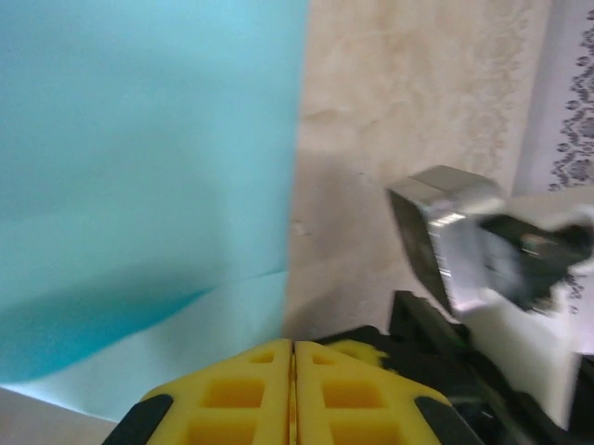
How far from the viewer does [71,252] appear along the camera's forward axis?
8.5 cm

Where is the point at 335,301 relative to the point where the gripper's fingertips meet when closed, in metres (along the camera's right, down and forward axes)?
(0.022, 0.004, 0.092)

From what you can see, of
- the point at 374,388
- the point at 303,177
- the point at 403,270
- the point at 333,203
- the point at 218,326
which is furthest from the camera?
the point at 403,270

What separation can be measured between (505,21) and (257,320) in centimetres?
35.5

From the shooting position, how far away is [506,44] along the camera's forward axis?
0.344m

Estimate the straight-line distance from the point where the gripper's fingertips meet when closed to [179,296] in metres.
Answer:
0.041

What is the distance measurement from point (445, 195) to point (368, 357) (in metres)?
0.067

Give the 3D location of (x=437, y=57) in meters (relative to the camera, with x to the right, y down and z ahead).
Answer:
(0.091, -0.105, 0.225)

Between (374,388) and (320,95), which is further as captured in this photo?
(320,95)

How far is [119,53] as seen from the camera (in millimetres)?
84

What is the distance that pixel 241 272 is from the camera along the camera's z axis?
130mm

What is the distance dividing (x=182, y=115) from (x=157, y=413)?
74 millimetres

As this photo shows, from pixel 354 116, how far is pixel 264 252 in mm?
76

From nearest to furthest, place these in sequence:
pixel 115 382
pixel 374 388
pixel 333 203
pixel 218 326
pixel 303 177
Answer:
1. pixel 374 388
2. pixel 115 382
3. pixel 218 326
4. pixel 303 177
5. pixel 333 203

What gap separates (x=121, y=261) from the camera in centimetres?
9.5

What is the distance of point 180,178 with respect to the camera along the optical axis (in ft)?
0.339

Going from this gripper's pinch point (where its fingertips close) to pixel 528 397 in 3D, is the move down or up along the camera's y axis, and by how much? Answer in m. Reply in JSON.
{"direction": "down", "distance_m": 0.021}

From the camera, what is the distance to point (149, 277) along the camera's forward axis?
0.102 m

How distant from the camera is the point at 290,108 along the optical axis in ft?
0.435

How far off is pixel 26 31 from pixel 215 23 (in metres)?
0.048

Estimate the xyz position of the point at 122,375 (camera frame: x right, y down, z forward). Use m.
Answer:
(-0.047, 0.042, 0.101)

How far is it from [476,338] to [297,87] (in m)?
0.113

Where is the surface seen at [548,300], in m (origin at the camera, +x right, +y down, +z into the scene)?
(0.071, 0.021, 0.099)

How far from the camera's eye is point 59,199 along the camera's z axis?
0.265ft

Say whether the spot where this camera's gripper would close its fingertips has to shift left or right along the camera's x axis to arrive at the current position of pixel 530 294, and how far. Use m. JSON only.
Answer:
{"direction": "right", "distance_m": 0.064}

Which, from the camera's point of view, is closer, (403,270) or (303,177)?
(303,177)

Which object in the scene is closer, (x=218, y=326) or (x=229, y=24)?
(x=229, y=24)
